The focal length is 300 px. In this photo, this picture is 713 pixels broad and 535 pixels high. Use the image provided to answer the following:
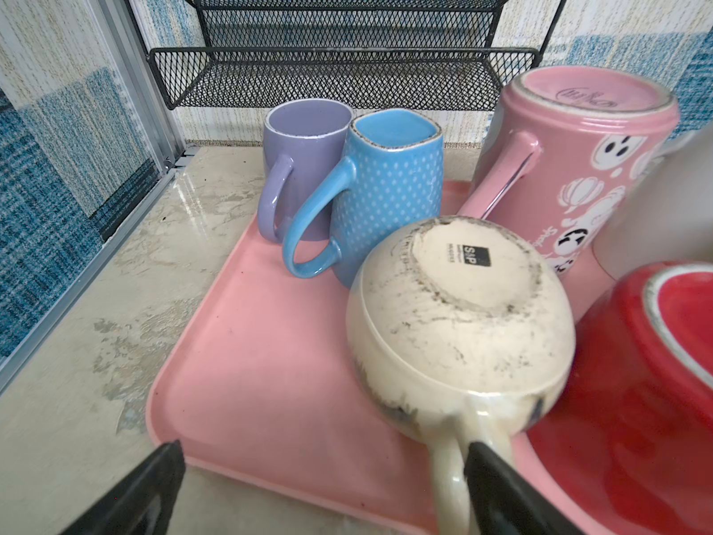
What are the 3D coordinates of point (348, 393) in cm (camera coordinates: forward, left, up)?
(18.3, 0.7, -7.1)

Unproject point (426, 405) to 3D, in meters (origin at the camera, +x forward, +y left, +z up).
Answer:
(0.119, -0.025, -0.049)

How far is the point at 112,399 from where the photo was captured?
171mm

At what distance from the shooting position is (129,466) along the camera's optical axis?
0.495ft

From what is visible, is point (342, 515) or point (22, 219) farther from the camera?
point (22, 219)

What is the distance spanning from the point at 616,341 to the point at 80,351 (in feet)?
0.978

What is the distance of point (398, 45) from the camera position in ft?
1.108

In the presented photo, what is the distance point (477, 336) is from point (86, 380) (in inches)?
9.09

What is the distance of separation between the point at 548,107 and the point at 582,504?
0.183 meters

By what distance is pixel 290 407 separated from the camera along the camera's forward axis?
176 mm

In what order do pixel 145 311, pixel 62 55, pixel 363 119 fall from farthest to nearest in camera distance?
pixel 62 55 > pixel 145 311 > pixel 363 119

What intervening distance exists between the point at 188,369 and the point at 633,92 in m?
0.303

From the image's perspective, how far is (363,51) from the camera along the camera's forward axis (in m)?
0.314

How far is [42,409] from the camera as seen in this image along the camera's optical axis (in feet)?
0.539

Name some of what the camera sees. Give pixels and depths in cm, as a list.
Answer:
- inverted pink mug (575, 152): 16.8 cm
- red mug (677, 371): 11.0 cm
- pink tray (266, 351): 19.8 cm

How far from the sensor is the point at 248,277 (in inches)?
9.30

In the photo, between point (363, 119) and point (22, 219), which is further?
point (22, 219)

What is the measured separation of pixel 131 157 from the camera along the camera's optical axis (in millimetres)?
360
